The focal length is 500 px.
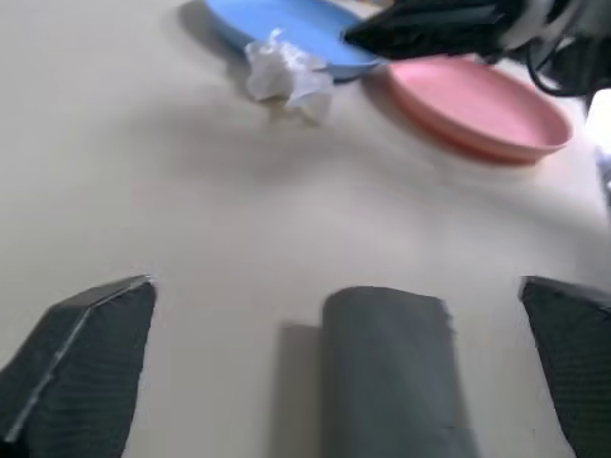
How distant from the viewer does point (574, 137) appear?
54.9cm

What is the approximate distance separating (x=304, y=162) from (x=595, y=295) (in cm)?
27.9

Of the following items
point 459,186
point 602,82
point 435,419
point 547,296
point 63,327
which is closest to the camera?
point 63,327

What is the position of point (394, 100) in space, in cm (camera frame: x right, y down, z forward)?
(8.3, -12.0, 47.6)

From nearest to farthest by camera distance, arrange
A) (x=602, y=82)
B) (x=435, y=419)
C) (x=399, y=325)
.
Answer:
(x=435, y=419) < (x=399, y=325) < (x=602, y=82)

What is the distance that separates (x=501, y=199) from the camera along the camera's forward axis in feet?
1.296

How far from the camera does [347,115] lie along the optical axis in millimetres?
425

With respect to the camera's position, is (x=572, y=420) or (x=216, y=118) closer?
(x=572, y=420)

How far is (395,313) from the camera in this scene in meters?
0.212

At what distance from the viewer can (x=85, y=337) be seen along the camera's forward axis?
0.226 feet

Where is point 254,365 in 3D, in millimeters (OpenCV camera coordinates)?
(-22, 59, 214)

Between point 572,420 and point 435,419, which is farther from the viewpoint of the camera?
point 435,419

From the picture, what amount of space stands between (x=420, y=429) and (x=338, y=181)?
20.1cm

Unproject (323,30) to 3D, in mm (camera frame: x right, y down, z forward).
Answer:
(19, -215, 551)

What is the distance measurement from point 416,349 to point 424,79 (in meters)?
0.409

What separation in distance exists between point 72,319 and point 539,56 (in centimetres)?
34.4

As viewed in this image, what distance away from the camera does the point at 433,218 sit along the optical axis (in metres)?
0.344

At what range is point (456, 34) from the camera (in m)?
0.244

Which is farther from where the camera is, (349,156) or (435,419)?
(349,156)

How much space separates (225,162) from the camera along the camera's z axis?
1.059 feet

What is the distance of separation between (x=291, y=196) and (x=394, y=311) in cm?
12.5

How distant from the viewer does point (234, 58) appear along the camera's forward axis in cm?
44.3

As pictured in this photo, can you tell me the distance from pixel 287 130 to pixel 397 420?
0.251 metres
